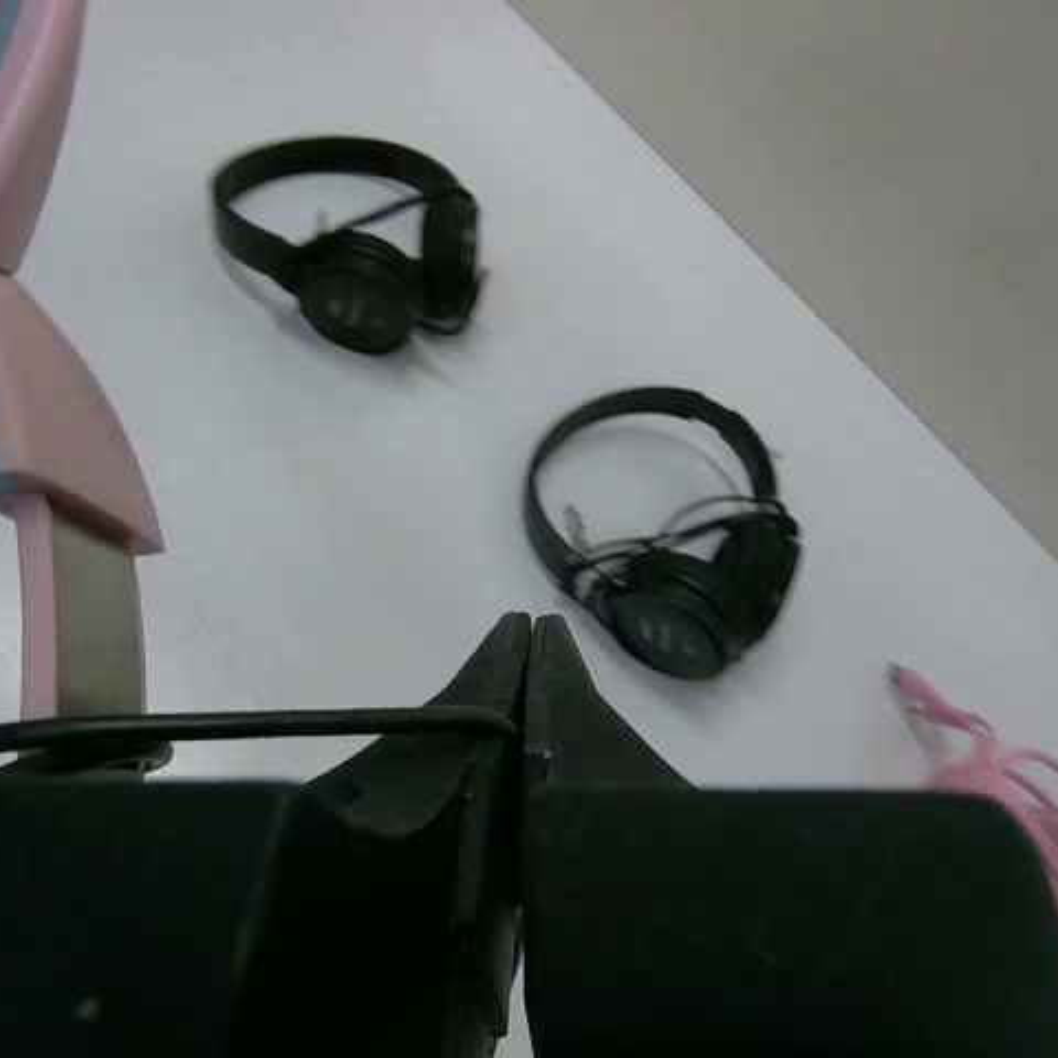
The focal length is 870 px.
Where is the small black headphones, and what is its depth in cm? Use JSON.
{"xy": [362, 292], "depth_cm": 45.5}
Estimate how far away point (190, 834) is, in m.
0.032
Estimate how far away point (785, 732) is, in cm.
46.6
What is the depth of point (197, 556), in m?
0.403
